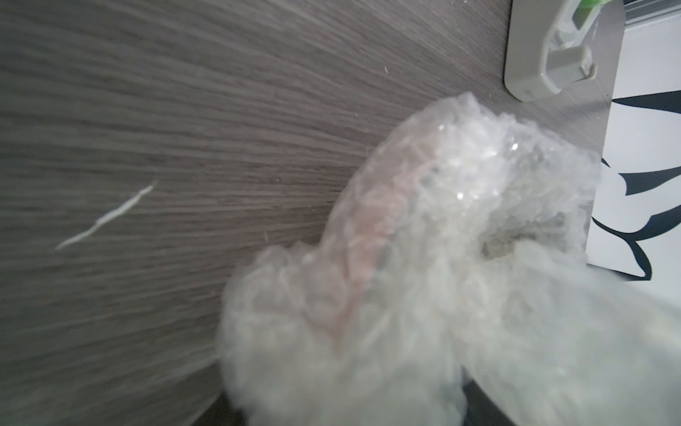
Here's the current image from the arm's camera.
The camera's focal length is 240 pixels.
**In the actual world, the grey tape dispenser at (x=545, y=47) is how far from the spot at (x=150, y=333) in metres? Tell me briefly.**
It comes to 0.248m.

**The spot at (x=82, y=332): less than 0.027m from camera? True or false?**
False.

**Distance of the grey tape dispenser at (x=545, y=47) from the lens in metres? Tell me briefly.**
Close to 0.158m.

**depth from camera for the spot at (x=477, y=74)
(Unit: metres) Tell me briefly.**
0.154m from the camera.

